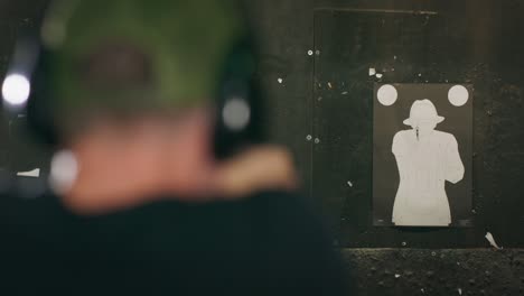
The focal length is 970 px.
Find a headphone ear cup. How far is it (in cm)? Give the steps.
Position in the image: (237, 103)
Edge pixels: (233, 154), (243, 40)
Size in pixels = sqrt((243 - 233)^2 + (154 - 40)^2) = 114 px
True size: about 10.5 cm
Depth = focal length * true size / size in pixels = 970 * 10.5 / 114 = 89.3 cm
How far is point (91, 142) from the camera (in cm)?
87.9
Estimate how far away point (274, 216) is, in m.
0.884
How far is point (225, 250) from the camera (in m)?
0.878
